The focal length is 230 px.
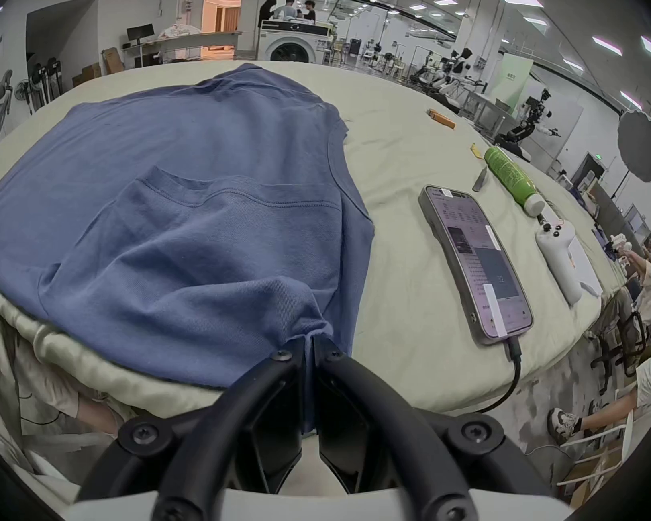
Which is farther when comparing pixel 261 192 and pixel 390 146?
pixel 390 146

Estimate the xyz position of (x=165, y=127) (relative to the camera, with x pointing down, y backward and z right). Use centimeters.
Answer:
(-18.7, -23.4, -22.9)

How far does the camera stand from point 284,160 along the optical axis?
21.4 cm

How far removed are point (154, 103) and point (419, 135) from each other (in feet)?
1.664

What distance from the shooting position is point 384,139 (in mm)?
304

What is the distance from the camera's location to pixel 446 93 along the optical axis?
341.2cm

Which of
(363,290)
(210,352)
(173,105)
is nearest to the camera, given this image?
(210,352)

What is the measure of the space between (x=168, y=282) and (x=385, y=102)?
2.025 ft

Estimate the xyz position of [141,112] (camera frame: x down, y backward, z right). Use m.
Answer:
(-0.253, -0.253, -0.322)

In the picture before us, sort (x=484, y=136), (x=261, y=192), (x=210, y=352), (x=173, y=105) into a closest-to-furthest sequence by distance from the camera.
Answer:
(x=210, y=352), (x=261, y=192), (x=173, y=105), (x=484, y=136)

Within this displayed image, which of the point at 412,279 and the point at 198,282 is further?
the point at 412,279

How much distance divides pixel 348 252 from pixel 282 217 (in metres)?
0.056

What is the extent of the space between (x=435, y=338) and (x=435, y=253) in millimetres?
76

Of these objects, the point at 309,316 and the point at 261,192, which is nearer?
the point at 309,316

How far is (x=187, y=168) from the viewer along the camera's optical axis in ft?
0.627

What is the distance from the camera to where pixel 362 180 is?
0.732 feet

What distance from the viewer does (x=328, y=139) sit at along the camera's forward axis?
245mm

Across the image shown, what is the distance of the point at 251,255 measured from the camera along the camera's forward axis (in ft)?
0.401

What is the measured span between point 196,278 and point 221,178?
115 mm

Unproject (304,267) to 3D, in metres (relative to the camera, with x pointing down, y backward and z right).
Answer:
(0.004, -0.135, -0.012)

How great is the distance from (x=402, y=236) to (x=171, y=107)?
0.419 meters

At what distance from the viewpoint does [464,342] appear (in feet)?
0.456

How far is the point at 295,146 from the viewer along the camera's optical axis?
226 millimetres
